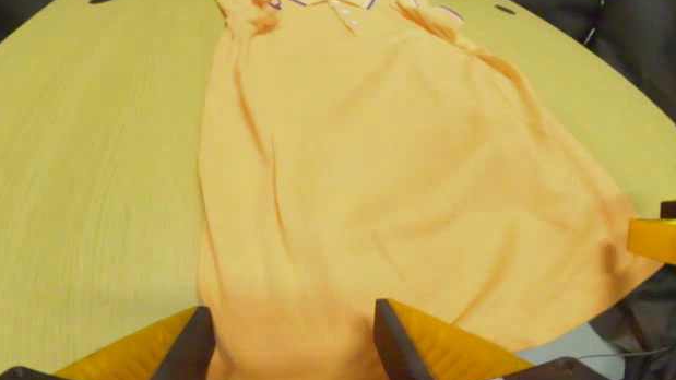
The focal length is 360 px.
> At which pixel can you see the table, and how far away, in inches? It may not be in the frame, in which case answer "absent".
x=31, y=173, 7.7 in
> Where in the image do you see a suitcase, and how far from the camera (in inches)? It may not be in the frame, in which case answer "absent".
absent
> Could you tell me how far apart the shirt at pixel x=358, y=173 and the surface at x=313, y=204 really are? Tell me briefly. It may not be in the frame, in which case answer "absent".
About 1.8 in.
